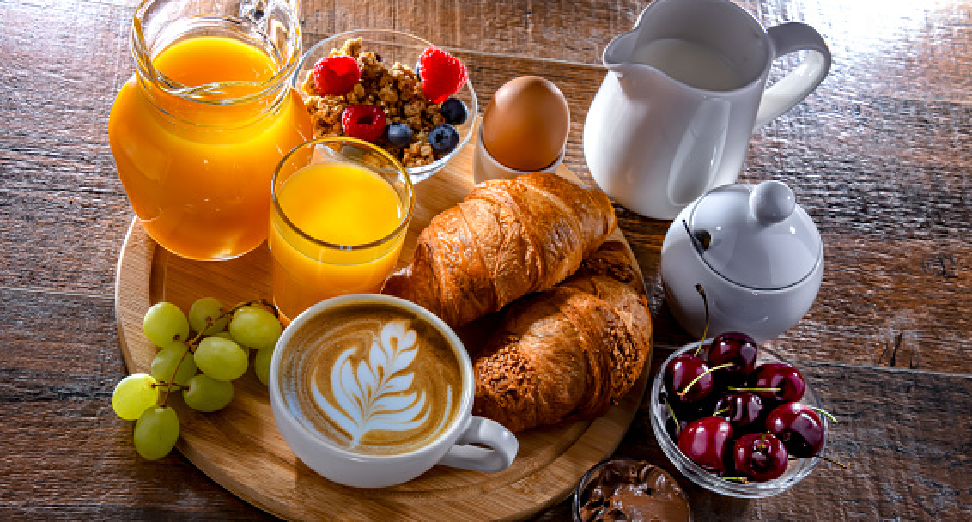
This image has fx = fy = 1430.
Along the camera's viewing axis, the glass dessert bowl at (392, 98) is 769 mm out.
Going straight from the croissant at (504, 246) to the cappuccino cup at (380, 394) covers 109 mm.
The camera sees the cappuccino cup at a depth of 649 mm.
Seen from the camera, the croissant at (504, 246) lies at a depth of 712 mm.
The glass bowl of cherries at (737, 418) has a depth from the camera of 679 mm.
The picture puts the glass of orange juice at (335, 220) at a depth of 705 mm.
